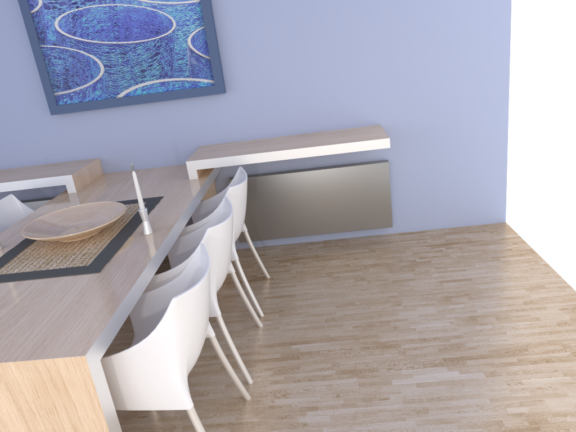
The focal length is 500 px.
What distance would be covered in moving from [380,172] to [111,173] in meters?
1.98

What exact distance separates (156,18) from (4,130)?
1435 millimetres

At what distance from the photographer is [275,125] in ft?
11.7

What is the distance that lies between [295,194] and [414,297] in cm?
118

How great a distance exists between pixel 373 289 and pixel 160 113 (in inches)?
75.6

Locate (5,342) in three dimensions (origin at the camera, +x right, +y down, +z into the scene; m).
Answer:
(-0.90, 0.41, 1.60)

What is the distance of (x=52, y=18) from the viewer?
329cm

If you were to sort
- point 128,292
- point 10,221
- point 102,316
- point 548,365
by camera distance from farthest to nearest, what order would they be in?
1. point 10,221
2. point 548,365
3. point 128,292
4. point 102,316

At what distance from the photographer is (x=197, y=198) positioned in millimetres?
2931

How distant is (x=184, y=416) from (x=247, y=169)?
192 cm

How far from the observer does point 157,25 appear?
3.28 m

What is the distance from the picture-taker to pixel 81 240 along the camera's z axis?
2.41 m

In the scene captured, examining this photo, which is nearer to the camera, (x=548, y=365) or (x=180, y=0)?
(x=548, y=365)

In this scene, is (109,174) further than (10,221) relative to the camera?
Yes

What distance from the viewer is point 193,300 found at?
1673mm

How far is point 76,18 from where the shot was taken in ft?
10.8

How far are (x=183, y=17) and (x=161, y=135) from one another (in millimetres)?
829

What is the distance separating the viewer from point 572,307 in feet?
8.56

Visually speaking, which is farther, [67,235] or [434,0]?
[434,0]

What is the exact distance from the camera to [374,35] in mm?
3316

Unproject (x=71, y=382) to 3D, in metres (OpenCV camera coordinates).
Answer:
(-0.65, 0.50, 1.51)

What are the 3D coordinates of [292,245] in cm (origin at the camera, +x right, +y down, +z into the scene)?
(4, 23, 383)

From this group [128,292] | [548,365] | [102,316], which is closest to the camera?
[102,316]
